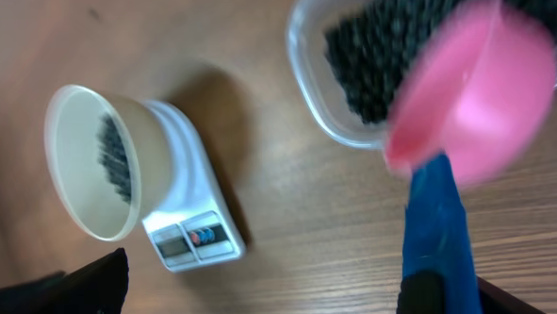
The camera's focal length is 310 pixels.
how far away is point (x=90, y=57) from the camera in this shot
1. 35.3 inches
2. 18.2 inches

2

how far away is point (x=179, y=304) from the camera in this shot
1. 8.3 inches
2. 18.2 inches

2

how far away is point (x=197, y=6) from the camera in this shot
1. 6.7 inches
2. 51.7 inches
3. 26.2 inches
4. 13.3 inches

4

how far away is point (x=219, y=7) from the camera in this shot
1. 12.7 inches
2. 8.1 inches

1

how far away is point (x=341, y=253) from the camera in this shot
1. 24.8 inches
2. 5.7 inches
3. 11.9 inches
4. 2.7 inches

3

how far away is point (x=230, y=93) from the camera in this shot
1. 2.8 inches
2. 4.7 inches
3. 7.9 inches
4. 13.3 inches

4

